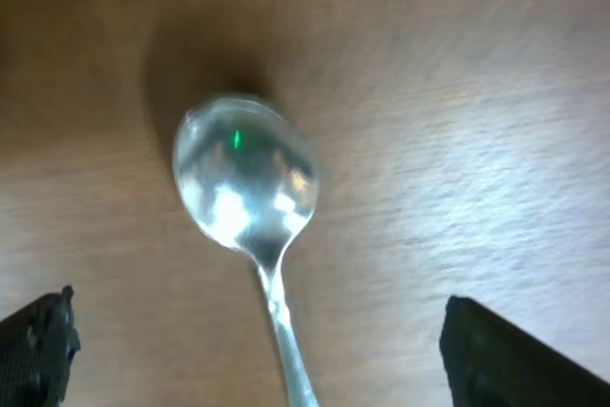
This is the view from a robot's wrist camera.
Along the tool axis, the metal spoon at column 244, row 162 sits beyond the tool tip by 46 mm.
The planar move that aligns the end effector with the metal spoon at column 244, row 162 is 3 mm to the left and 13 mm up.
